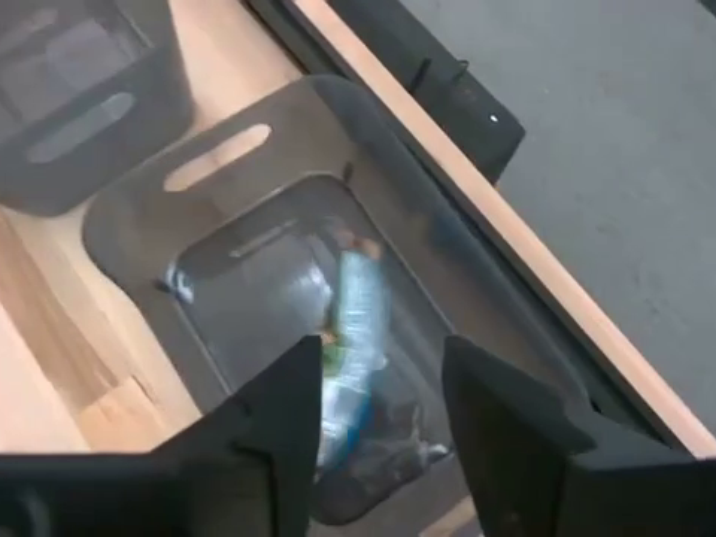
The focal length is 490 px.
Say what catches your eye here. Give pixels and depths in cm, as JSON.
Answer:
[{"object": "green-brown bar", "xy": [334, 355], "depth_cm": 23.9}]

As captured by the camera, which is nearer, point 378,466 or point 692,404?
point 378,466

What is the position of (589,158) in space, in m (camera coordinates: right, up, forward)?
(0.586, 0.277, 1.250)

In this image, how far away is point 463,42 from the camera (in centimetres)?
132.1

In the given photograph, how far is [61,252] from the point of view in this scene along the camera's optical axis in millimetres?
274

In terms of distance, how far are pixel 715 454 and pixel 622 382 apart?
6.2 centimetres

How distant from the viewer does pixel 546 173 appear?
1.233 meters

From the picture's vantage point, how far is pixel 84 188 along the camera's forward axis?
0.900ft

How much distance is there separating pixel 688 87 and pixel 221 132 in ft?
4.953

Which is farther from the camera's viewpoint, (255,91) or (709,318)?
(709,318)

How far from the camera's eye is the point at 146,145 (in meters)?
0.279

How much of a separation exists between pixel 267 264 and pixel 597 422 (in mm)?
227

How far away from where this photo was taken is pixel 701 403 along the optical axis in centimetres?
110.7

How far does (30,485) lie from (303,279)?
0.242 meters

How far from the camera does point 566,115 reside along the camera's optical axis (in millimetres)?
1278

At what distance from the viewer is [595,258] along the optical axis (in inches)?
46.60

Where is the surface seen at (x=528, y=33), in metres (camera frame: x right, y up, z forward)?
(0.463, 0.640, 1.338)

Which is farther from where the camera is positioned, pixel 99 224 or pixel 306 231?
pixel 306 231
